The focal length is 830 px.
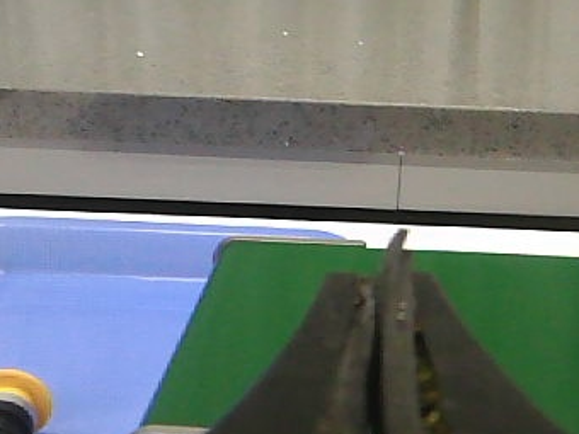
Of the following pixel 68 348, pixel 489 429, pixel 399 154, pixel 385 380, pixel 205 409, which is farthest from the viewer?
pixel 399 154

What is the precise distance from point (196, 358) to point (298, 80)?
0.328 metres

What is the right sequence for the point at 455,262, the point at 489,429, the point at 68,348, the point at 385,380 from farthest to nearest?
the point at 68,348, the point at 455,262, the point at 385,380, the point at 489,429

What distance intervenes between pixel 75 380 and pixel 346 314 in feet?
1.255

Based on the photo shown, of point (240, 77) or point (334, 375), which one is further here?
point (240, 77)

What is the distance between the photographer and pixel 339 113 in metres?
0.599

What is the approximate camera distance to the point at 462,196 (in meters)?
0.628

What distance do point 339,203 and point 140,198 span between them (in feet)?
0.497

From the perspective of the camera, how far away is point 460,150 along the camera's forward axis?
60.3 cm

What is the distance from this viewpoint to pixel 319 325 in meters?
0.103

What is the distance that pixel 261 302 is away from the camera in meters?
0.400

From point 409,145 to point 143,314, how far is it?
223 millimetres

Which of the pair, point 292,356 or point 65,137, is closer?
point 292,356

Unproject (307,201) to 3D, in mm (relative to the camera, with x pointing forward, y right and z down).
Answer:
(644, 14, -12)

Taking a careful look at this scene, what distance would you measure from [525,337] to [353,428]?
1.008ft

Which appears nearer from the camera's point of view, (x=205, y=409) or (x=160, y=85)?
(x=205, y=409)

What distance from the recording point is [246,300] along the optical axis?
0.401 m

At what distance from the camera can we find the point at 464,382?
0.281ft

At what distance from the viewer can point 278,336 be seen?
376 mm

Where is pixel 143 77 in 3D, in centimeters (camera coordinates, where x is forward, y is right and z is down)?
(64.4, -11.0, -10.7)

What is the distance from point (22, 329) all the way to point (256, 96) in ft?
0.719

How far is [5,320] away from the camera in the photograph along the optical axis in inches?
20.21

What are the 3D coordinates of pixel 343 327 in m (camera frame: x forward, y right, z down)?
(0.102, 0.007, 0.013)
